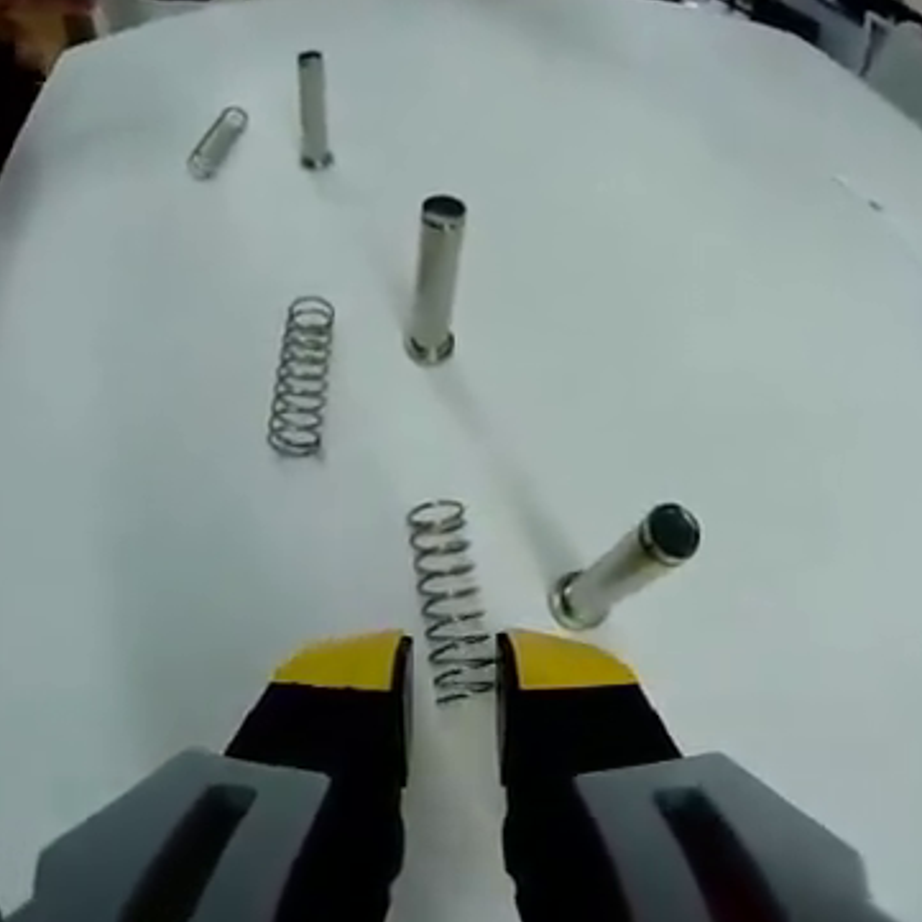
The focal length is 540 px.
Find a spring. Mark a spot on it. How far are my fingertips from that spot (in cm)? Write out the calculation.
Where the fingertips would meet: pixel (450, 652), depth: about 12.5 cm
Spring: pixel (461, 657), depth: about 12.5 cm
Ahead = object depth - fingertip depth = 12.5 - 12.5 = 0.0 cm
Right of the fingertips: about 0.3 cm
Down from the fingertips: about 0.1 cm
Straight-line distance = sqrt(ahead^2 + right^2 + down^2) = sqrt(0.0^2 + 0.3^2 + 0.1^2) = 0.3 cm
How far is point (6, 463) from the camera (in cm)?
14.2
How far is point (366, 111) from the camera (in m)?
0.278
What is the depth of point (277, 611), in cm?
12.8
